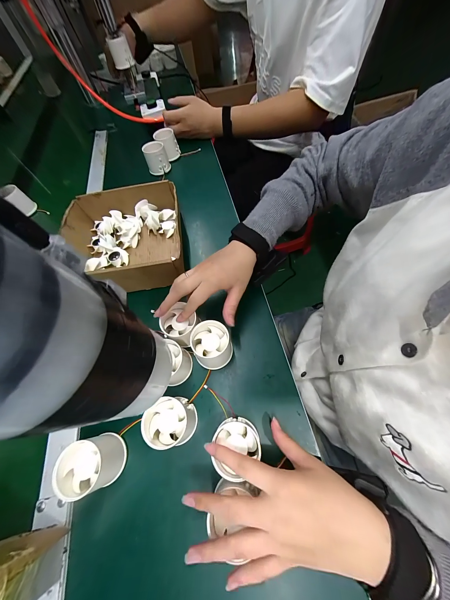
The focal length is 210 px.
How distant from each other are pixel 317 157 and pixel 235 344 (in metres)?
0.305

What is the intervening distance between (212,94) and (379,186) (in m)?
1.867

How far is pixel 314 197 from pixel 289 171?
0.055 metres

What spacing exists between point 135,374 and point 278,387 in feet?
0.807

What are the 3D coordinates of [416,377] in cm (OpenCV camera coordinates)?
(16.8, 6.8, 18.7)

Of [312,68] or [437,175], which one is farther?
[312,68]

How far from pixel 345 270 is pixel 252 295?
0.146 m

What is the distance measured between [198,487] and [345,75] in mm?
780

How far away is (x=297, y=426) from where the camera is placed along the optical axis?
0.275m

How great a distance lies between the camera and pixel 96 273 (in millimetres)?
313

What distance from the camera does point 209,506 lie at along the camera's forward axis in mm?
191

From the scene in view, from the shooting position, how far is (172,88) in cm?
82.0

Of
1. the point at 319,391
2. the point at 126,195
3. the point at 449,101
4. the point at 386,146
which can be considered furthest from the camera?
the point at 126,195

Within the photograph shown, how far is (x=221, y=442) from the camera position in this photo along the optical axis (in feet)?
0.785

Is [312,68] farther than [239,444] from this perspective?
Yes

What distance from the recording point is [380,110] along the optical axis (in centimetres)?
103.4

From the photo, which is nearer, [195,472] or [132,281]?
[195,472]

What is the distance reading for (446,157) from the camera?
17.6 centimetres

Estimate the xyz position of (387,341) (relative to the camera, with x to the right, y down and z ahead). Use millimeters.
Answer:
(158, 41, 208)

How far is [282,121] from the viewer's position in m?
0.559

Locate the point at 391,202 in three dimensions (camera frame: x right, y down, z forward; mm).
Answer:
(181, -106, 233)

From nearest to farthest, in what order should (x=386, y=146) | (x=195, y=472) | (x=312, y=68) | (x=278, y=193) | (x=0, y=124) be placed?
(x=386, y=146) → (x=195, y=472) → (x=278, y=193) → (x=312, y=68) → (x=0, y=124)

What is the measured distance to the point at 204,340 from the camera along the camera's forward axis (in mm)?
290
